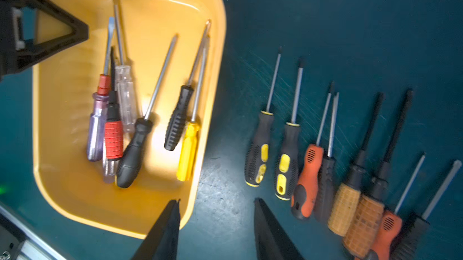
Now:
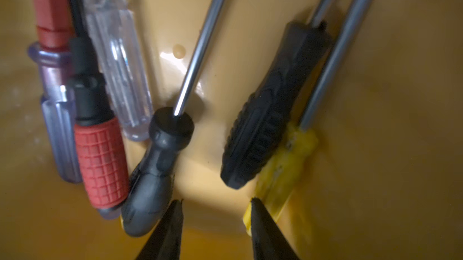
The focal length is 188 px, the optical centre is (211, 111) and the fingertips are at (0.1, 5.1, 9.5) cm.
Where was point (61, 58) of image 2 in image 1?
[104, 98]
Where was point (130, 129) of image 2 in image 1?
[126, 126]
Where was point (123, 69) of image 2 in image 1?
[127, 102]
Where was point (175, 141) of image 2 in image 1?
[145, 128]
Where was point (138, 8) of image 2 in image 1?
[134, 81]
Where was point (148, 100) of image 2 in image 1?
[135, 115]
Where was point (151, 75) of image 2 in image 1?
[137, 105]
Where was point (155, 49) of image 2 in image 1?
[139, 95]
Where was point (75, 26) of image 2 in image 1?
[112, 86]
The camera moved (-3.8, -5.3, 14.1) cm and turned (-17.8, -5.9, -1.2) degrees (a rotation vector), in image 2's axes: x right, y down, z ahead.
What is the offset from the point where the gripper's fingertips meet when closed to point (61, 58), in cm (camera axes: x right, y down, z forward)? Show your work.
Match in image 1: (104, 98)
Lens distortion: small
With the camera's turn undone = (104, 98) rotated by (17.8, 5.9, 1.2) degrees = (123, 36)
Parallax in x = 123 - 61 = 62 px
Pixels from centre = 123 - 211 = -88 px
Depth = (focal length * move right - pixels from centre * move ahead) / parallax = (188 * (-3.8) - (-88) * 14.1) / 62 = (-714.4 - (-1240.8)) / 62 = 526.4 / 62 = 8.5 cm
Right of the camera ~ -6.8 cm
Down from the camera ~ -2.2 cm
From the fingertips = (right, down, depth) - fingertips = (-6.8, -2.2, 8.5) - (0.1, 5.1, 9.5) = (-6.9, -7.3, -1.0) cm
If I closed now, would that point be between the fingertips? no
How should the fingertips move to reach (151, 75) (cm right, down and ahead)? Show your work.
Match in image 1: (137, 105)
Lens distortion: small, but non-square pixels can throw off triangulation
Depth ~ 10.0 cm
Right of the camera = (x - centre x) * depth / focal length = (151 - 211) * 10.0 / 188 = -3.2 cm
Down from the camera = (y - centre y) * depth / focal length = (75 - 111) * 10.0 / 188 = -1.9 cm
From the fingertips = (right, down, depth) - fingertips = (-3.2, -1.9, 10.0) - (0.1, 5.1, 9.5) = (-3.3, -7.0, 0.5) cm
If I closed now, would that point be between the fingertips? no
